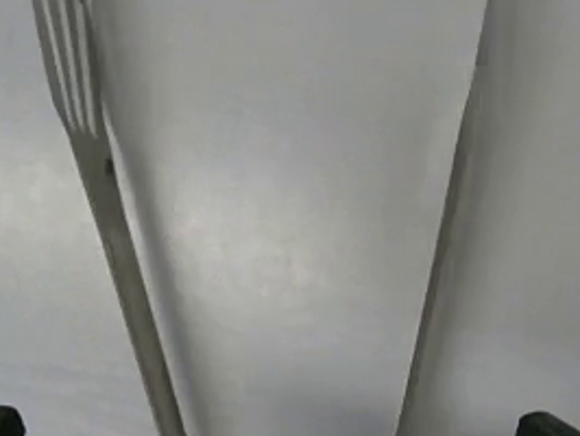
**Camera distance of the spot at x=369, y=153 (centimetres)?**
It's about 26.3 centimetres away.

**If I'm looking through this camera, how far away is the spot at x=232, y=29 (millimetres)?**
272 millimetres.

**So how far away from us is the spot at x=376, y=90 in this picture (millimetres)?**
About 264 millimetres.

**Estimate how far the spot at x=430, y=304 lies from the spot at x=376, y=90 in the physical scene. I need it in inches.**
~2.6 inches

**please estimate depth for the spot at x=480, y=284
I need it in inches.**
The camera is 10.0 inches from the spot at x=480, y=284.

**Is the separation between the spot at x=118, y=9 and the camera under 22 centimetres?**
No

